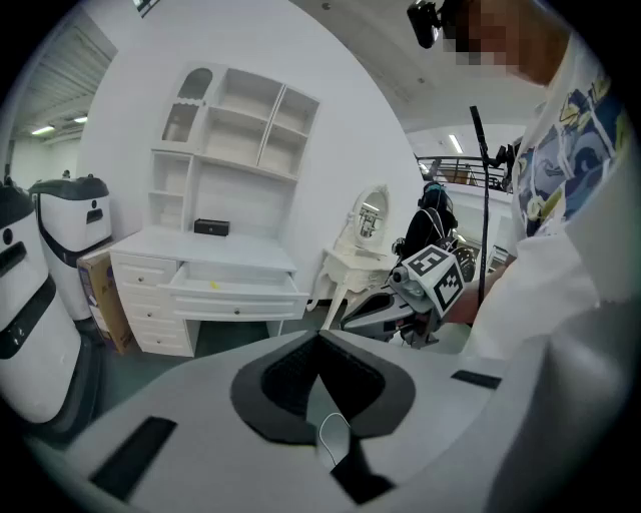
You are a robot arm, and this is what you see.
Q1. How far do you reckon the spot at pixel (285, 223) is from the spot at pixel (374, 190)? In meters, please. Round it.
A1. 0.99 m

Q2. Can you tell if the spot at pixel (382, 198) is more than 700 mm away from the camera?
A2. yes

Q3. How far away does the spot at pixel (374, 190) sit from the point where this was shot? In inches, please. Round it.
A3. 56 in

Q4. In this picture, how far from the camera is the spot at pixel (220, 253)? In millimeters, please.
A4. 678 mm

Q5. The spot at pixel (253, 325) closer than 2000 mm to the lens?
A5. yes

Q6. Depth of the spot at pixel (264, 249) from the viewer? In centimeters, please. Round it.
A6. 92 cm

